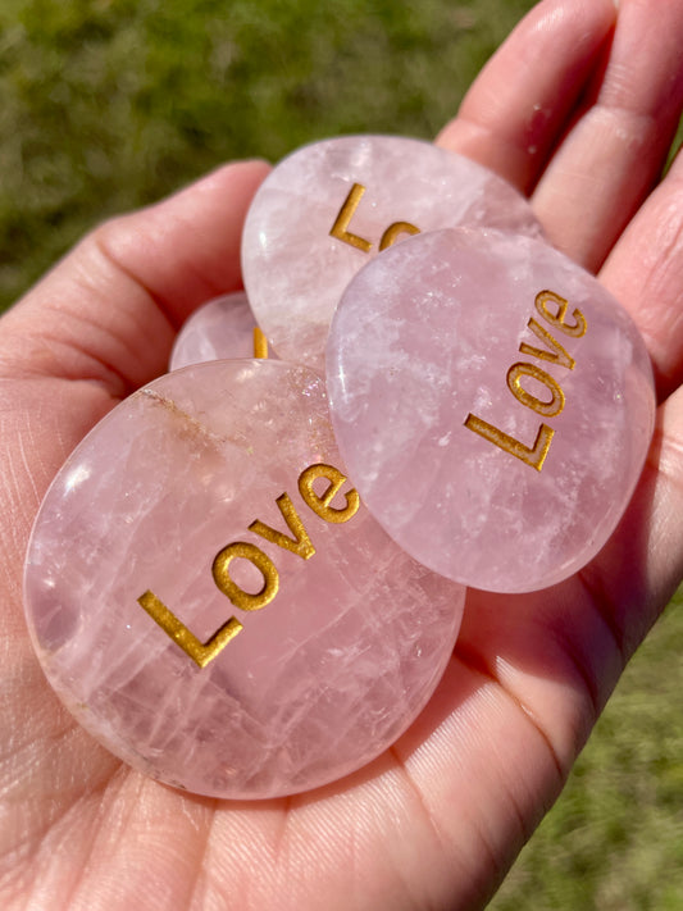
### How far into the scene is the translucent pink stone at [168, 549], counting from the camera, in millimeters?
Approximately 144 millimeters.

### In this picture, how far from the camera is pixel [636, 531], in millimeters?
Approximately 161 millimeters.

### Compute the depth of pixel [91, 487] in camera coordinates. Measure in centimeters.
Approximately 15 centimeters.

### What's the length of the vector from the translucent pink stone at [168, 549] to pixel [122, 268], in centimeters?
Approximately 6 centimeters.

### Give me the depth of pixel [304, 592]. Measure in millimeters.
Approximately 144 millimeters.

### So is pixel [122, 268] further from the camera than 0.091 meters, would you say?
Yes.

